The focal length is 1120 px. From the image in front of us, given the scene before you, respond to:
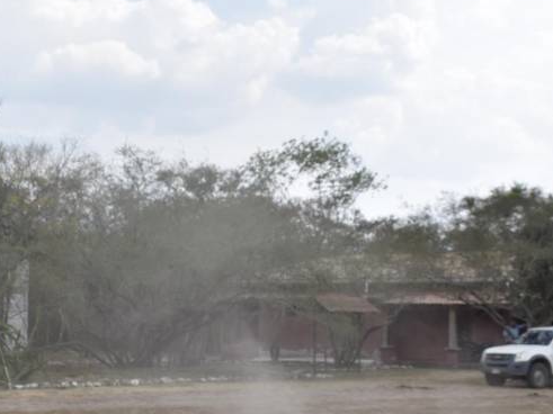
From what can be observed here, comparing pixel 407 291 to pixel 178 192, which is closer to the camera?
pixel 178 192

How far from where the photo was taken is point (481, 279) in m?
40.0

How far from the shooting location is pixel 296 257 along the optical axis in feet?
113

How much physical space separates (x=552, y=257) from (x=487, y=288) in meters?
2.82

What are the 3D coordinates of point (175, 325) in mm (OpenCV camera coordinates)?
(-3136, 3680, 34538)

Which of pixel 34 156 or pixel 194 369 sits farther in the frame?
pixel 34 156

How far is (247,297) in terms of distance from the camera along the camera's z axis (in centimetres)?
3426

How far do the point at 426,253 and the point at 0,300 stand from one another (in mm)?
16335

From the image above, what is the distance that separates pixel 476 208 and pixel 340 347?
24.0 feet

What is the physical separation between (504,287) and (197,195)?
1221cm

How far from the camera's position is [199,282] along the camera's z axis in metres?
33.6

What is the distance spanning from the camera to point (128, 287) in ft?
108

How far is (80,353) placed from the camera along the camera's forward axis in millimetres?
34242

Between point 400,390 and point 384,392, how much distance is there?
686mm

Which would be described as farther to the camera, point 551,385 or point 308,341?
point 308,341

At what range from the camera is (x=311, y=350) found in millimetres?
41910

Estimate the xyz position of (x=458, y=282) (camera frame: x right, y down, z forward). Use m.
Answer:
(6.51, 2.72, 40.52)

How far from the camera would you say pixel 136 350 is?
113 ft

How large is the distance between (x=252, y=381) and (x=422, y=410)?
8.79 meters

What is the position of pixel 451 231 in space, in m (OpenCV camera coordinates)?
(6.24, 0.87, 40.64)

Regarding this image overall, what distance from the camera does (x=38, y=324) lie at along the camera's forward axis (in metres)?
33.2
